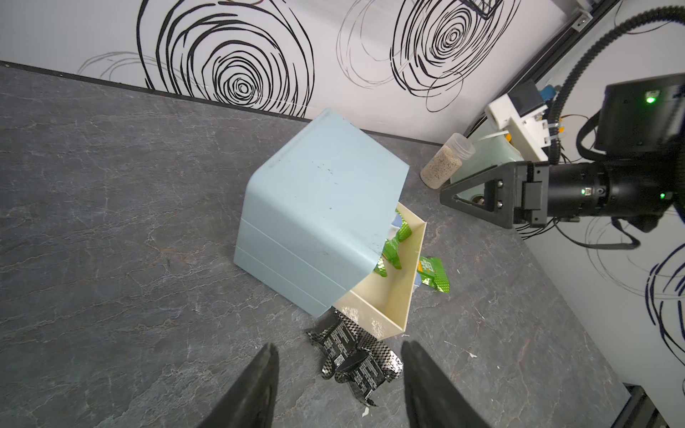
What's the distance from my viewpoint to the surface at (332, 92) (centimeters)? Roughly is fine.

58

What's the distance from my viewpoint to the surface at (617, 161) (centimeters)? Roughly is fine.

24

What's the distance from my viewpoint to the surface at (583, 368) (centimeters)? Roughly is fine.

50

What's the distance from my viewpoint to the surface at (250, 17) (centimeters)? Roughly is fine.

42

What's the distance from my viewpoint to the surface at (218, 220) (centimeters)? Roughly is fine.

35

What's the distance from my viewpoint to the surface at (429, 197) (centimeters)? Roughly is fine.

61

